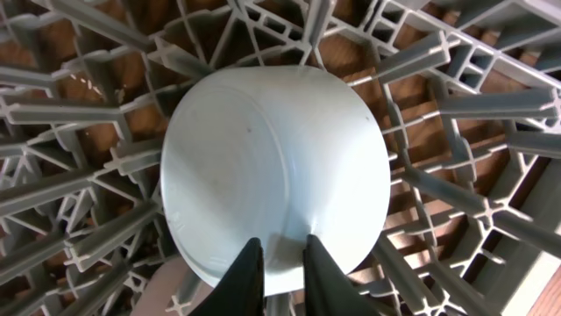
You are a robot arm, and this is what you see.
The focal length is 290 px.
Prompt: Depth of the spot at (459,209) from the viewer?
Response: Around 136mm

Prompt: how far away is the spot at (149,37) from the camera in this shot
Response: Around 192mm

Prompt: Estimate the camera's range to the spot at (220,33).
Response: Around 200mm

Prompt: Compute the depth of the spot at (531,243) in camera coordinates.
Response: Around 152mm

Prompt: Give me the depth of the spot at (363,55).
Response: Around 204mm

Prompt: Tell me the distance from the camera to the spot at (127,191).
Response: Around 208mm

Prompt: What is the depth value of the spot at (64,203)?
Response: Around 209mm

